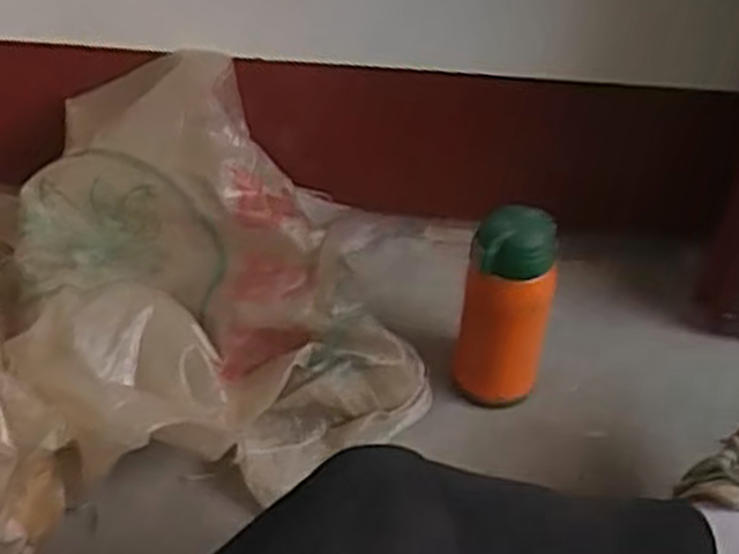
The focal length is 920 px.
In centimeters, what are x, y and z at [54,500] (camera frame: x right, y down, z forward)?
(-25.6, 18.2, 75.3)

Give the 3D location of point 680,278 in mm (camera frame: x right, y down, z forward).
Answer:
(345, 2, 1021)

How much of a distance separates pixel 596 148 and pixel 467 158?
0.14 m

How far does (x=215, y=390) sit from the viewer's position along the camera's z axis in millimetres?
775

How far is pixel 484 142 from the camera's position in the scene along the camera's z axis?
1.04 metres

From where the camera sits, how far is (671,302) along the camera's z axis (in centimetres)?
100.0

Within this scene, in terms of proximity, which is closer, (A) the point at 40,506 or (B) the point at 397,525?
(B) the point at 397,525

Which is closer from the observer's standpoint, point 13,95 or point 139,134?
point 139,134

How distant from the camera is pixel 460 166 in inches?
42.21

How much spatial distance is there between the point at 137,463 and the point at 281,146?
1.374 ft

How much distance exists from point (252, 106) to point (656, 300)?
1.646 ft

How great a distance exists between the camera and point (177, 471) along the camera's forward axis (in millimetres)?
841

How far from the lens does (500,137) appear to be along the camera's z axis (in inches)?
40.71

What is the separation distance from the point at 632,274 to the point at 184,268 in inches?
19.39

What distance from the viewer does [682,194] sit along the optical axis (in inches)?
40.83

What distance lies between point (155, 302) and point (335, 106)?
1.123ft

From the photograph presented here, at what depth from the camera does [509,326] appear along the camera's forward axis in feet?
2.72

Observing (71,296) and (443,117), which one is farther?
(443,117)

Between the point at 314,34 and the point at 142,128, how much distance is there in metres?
0.21

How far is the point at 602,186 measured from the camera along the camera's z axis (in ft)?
3.49

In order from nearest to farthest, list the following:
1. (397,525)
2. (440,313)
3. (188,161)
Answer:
1. (397,525)
2. (188,161)
3. (440,313)

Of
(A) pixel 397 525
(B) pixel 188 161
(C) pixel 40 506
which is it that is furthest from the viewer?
(B) pixel 188 161

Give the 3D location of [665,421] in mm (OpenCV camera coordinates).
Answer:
(290, 142, 903)
